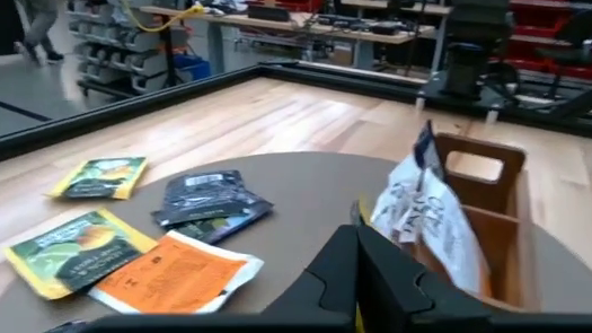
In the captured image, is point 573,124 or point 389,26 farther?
point 389,26

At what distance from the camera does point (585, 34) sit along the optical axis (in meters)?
2.84

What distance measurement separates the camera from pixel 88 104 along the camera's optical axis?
3128 millimetres

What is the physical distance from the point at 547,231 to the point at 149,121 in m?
0.46

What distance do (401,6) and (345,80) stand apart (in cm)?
312.3

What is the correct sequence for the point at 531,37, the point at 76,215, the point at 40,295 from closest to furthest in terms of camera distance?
the point at 40,295, the point at 76,215, the point at 531,37

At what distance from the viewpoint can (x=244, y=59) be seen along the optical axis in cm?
394.5

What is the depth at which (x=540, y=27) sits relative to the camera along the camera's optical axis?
3352 mm

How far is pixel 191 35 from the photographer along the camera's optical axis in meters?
3.37

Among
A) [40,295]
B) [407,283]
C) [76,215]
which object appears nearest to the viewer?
[407,283]

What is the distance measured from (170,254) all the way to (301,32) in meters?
1.86

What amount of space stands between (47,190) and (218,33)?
2632mm

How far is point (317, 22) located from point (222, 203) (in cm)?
194.6

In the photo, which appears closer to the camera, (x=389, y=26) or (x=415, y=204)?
(x=415, y=204)

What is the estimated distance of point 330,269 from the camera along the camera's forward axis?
0.07 m

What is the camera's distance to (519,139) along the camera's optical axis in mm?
460

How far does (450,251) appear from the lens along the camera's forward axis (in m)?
0.18

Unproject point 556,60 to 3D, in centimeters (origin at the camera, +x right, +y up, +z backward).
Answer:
(226.2, 92.3, -301.7)

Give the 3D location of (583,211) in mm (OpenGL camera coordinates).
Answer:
(260, -41, -308)

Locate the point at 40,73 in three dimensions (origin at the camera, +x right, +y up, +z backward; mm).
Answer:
(-2594, 936, -3923)

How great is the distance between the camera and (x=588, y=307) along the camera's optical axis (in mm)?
207

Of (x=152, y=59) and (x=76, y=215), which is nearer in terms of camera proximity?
(x=76, y=215)

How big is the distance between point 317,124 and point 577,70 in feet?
12.51
